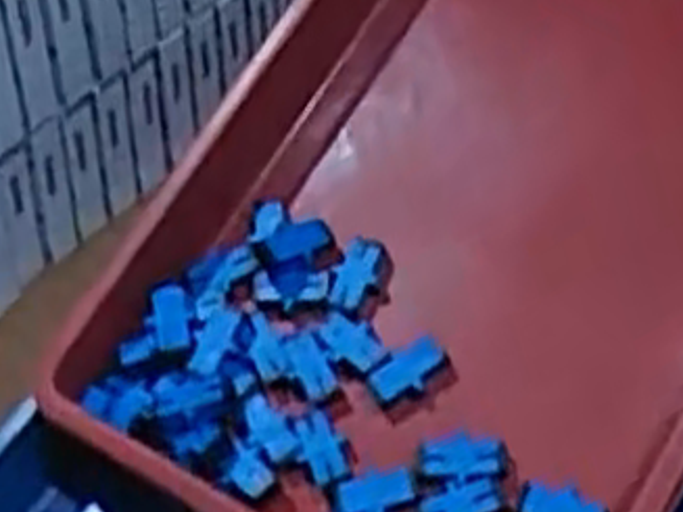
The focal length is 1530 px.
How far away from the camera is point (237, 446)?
59.9 centimetres

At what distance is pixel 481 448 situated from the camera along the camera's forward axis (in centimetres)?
57.2

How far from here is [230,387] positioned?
1.990ft

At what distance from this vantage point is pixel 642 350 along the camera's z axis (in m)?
0.587

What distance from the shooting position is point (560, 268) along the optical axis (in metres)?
0.616

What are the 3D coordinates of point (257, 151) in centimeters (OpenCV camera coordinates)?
(-3.7, -4.6, 66.5)

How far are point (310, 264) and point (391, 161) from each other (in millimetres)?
59

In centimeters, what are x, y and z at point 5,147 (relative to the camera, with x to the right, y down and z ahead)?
(-15.3, -4.9, 68.9)

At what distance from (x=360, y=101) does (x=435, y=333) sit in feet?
0.407

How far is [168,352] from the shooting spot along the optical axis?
613mm

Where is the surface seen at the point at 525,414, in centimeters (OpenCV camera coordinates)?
(6.9, 6.0, 58.4)

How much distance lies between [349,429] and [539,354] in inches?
3.14

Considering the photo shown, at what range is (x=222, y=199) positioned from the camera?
66.8 centimetres

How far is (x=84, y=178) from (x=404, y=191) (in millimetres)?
187

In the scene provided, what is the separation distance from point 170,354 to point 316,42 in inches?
6.03

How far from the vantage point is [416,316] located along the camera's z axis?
621 mm

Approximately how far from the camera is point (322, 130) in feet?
2.251

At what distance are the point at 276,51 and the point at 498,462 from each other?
207mm
